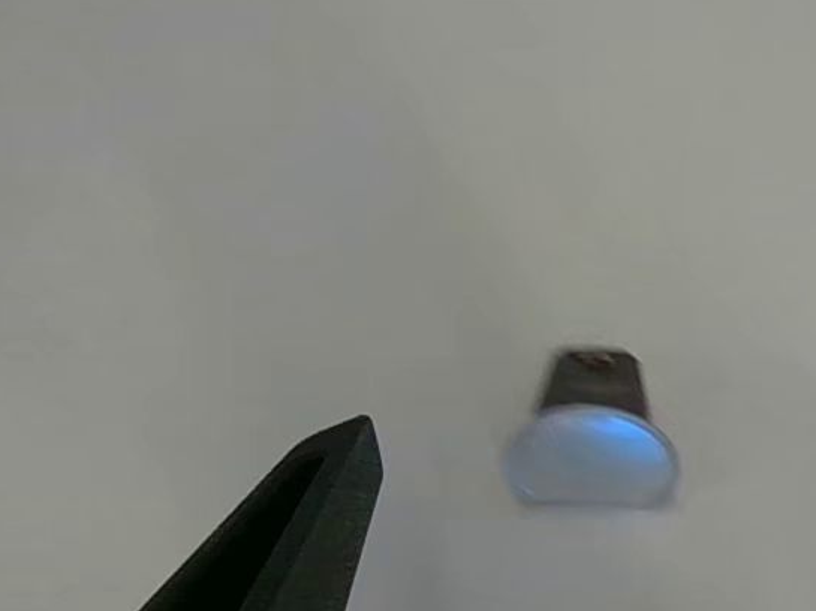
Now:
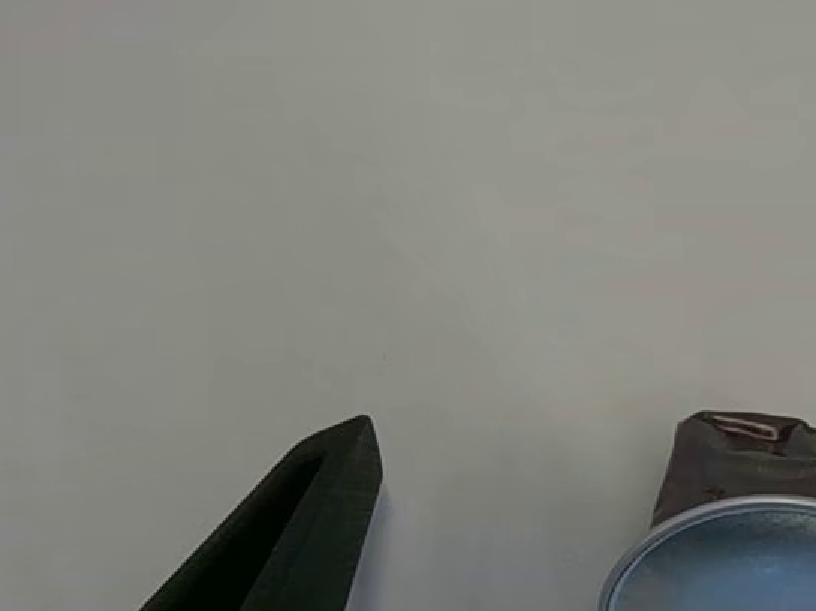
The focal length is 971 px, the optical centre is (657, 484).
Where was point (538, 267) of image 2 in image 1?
[508, 228]
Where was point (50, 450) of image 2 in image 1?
[214, 359]
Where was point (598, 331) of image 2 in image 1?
[547, 273]
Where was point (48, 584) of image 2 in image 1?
[225, 441]
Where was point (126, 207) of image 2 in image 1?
[239, 191]
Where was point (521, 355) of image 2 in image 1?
[498, 291]
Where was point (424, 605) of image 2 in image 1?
[442, 451]
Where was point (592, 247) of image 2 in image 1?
[544, 213]
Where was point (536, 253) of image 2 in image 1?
[507, 218]
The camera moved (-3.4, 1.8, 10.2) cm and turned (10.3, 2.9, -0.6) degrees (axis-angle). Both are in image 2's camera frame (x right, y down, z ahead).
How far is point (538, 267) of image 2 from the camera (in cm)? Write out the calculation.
In image 1: (508, 228)
Lens distortion: small
Corrected for the turn = (508, 228) rotated by (-10.3, -2.9, 0.6) degrees = (464, 405)
Disparity in y = 405 - 267 = 138 px
Pixels from centre = 405 - 484 = -79 px
Depth = (focal length × move down - pixels from centre × move ahead) / disparity = (971 × 1.8 - (-79) × 10.2) / 138 = (1747.8 - (-805.8)) / 138 = 2553.6 / 138 = 18.5 cm
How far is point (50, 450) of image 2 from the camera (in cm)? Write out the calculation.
In image 1: (214, 359)
Lens distortion: small
Corrected for the turn = (214, 359) rotated by (-10.3, -2.9, 0.6) degrees = (157, 528)
Disparity in x = 157 - 50 = 107 px
Pixels from centre = 157 - 657 = -500 px
Depth = (focal length × move right - pixels from centre × move ahead) / disparity = (971 × (-3.4) - (-500) × 10.2) / 107 = (-3301.4 - (-5100)) / 107 = 1798.6 / 107 = 16.8 cm
